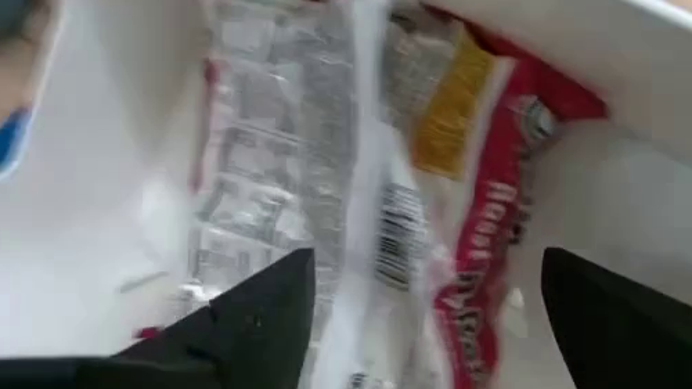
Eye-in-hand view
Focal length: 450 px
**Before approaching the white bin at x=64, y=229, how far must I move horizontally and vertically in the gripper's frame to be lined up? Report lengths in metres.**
0.142 m to the left and 0.021 m down.

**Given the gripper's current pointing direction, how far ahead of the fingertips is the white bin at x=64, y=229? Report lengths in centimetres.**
Roughly 6.4 cm.

